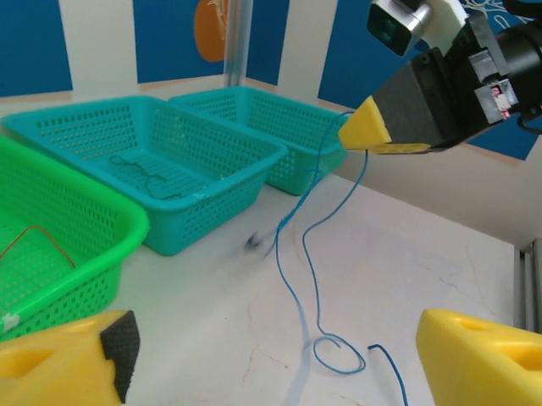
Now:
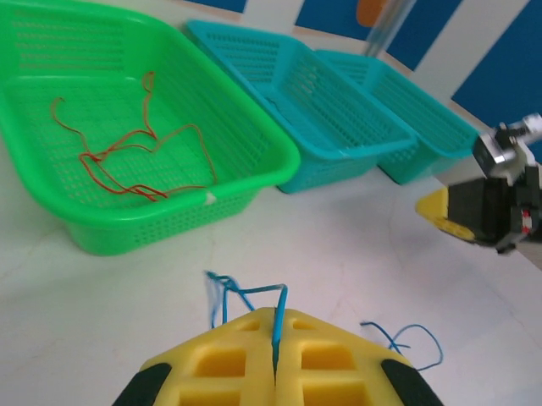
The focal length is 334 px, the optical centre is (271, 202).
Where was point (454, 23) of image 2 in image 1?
[290, 32]
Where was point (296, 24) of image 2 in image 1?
[140, 81]
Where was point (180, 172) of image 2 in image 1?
[30, 285]
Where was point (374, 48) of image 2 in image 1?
[234, 77]
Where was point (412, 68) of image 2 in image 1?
[275, 83]
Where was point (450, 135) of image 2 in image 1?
[331, 130]
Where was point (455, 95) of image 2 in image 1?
[319, 93]
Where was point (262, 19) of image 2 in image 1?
[99, 89]
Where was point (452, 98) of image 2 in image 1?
[319, 97]
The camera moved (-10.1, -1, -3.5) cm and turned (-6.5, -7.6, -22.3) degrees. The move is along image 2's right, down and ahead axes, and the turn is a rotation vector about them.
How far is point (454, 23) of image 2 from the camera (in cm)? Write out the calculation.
Match in image 1: (290, 32)
Lens distortion: small
With the camera's turn undone = (290, 32) rotated by (6.5, 7.6, 22.3) degrees = (414, 7)
Parallax in x = 414 − 454 = -40 px
Pixels from centre = 414 − 271 = 143 px
Depth = (focal length × move right − pixels from centre × move ahead) / parallax = (334 × (-10.1) − 143 × (-3.5)) / (-40) = (-3373.4 − (-500.5)) / (-40) = -2872.9 / (-40) = 71.8 cm
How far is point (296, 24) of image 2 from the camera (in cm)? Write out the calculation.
Match in image 1: (140, 81)
Lens distortion: small
With the camera's turn undone = (140, 81) rotated by (6.5, 7.6, 22.3) degrees = (245, 8)
Parallax in x = 245 − 296 = -51 px
Pixels from centre = 245 − 271 = -26 px
Depth = (focal length × move right − pixels from centre × move ahead) / parallax = (334 × (-10.1) − (-26) × (-3.5)) / (-51) = (-3373.4 − 91) / (-51) = -3464.4 / (-51) = 67.9 cm
